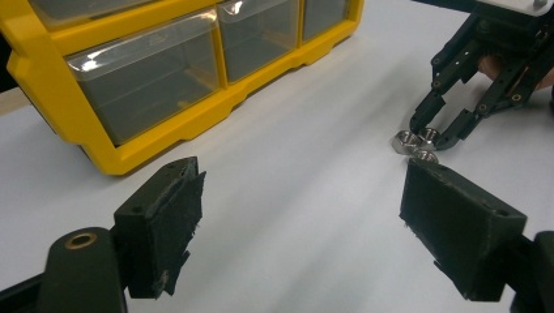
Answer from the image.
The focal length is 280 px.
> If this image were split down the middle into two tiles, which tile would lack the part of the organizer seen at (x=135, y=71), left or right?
Right.
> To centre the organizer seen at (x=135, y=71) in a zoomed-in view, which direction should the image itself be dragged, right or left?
Right.
